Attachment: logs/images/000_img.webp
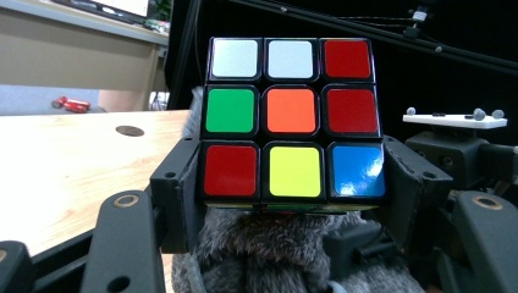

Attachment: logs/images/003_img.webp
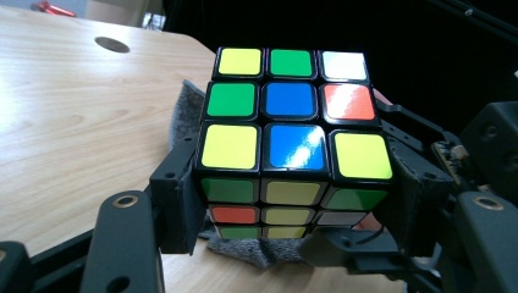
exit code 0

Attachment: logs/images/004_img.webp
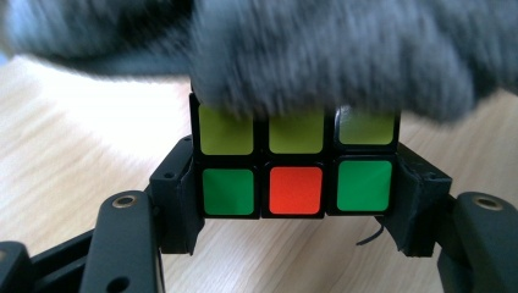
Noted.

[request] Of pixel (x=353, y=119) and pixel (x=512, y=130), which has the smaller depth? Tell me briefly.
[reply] Should be pixel (x=353, y=119).
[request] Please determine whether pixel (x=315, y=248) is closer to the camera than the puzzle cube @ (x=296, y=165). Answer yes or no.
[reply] no
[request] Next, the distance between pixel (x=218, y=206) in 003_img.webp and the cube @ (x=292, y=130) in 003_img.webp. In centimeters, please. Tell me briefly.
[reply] Estimated: 3.8 cm.
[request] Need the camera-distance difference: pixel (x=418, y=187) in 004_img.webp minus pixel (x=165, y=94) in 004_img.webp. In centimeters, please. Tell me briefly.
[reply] Approximately -17.5 cm.
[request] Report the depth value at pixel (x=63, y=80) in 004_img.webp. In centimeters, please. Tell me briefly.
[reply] Its depth is about 29.8 cm.
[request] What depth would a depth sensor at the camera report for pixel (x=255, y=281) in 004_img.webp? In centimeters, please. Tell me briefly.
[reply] 13.3 cm, roughly.
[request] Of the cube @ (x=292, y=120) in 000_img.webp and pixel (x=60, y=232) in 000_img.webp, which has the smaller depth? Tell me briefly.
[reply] The cube @ (x=292, y=120) in 000_img.webp is closest.
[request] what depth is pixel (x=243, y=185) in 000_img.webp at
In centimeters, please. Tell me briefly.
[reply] Its depth is about 8.6 cm.
